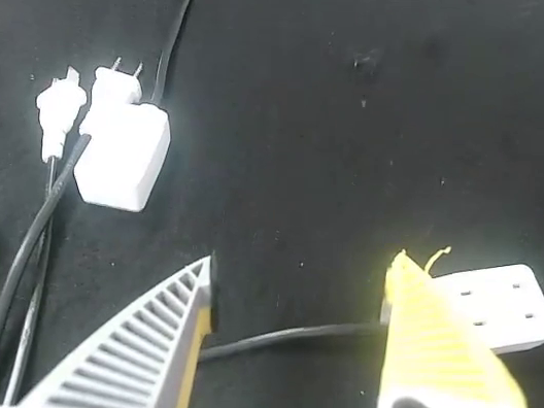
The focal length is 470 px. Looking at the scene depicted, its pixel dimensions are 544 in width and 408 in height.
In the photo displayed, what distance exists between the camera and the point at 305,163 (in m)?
0.242

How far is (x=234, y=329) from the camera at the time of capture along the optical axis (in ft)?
0.633

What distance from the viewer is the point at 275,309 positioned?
19.9 cm

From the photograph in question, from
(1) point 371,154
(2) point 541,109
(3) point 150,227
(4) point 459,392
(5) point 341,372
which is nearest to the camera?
(4) point 459,392

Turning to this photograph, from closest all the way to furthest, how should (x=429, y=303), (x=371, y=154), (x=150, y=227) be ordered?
(x=429, y=303) → (x=150, y=227) → (x=371, y=154)

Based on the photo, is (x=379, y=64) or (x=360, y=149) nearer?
(x=360, y=149)

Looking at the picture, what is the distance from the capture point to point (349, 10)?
0.317 metres

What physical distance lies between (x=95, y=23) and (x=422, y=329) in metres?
0.278

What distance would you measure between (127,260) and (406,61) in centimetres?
20.7

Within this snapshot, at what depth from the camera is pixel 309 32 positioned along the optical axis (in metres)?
0.301

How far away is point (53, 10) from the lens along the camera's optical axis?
29.2cm

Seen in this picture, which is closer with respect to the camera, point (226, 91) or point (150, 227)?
point (150, 227)

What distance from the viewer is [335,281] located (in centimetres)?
20.8

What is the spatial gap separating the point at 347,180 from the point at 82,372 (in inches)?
6.97

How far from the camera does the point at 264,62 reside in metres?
0.282

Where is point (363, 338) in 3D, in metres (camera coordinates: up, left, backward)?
(-0.055, -0.037, -0.196)

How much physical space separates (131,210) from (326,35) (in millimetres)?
172

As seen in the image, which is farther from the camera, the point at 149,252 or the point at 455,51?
the point at 455,51

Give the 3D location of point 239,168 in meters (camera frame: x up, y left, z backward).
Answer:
(0.018, 0.016, -0.237)

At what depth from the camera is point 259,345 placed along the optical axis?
189 millimetres

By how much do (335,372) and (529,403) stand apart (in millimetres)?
77

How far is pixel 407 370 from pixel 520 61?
28.6 centimetres

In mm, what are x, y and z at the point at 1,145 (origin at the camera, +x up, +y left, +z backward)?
(29, 136, -232)
